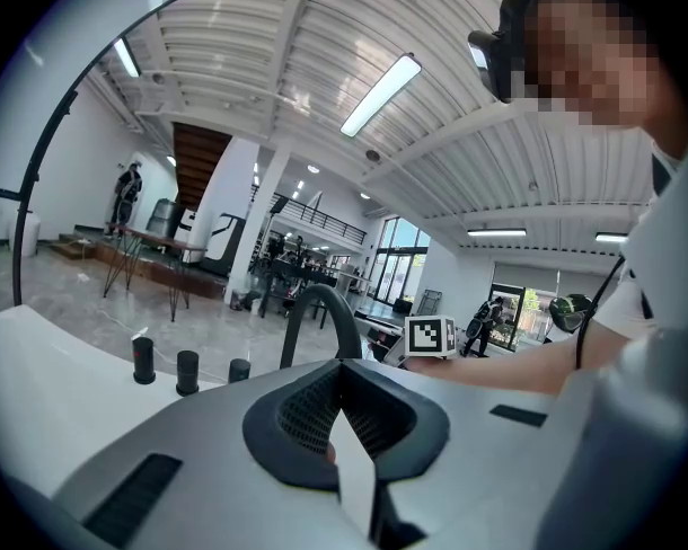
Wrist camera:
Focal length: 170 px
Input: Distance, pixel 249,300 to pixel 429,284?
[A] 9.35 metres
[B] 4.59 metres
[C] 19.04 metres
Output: [B]
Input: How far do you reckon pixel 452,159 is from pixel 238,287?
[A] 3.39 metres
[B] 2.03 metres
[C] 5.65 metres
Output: [A]
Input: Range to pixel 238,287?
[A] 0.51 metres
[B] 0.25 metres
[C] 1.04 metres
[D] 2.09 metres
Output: [D]
